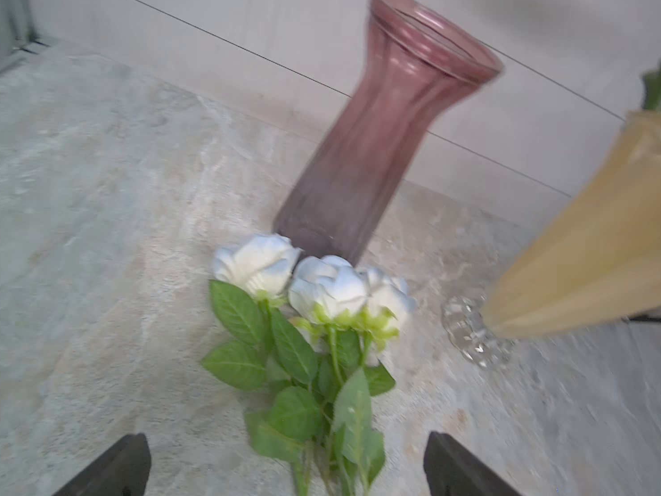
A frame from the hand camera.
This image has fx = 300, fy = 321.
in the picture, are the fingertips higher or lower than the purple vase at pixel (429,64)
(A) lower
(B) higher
A
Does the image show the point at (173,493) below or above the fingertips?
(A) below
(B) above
A
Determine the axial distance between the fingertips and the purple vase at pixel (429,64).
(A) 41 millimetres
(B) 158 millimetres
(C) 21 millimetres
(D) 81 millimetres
B
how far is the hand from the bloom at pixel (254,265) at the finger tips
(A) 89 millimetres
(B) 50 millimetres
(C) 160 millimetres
C
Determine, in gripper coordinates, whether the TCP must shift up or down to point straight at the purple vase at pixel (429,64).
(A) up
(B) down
A
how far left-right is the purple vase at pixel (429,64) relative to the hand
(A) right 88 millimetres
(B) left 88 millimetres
A
